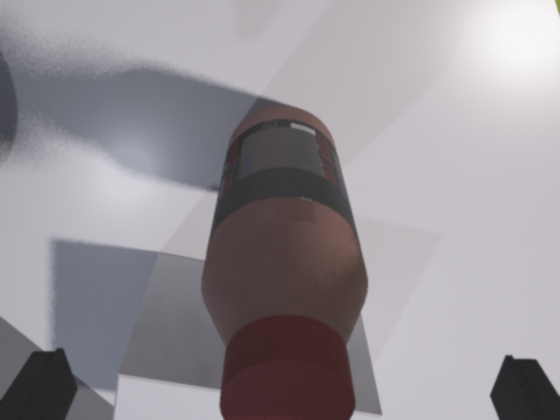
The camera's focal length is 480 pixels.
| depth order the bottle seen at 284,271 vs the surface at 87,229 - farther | the surface at 87,229 |
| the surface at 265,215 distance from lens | 129 millimeters |
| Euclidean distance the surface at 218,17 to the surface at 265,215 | 92 millimeters |
